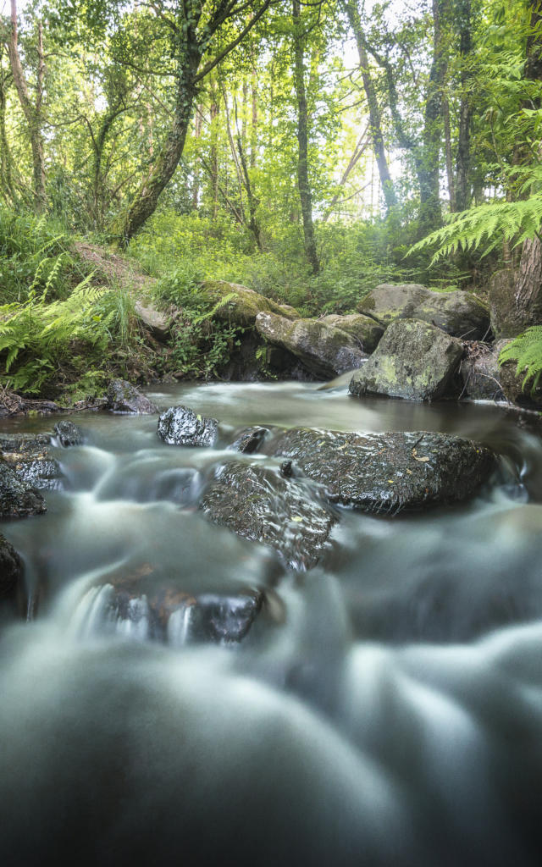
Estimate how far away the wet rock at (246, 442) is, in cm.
376.8
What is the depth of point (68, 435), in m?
3.881
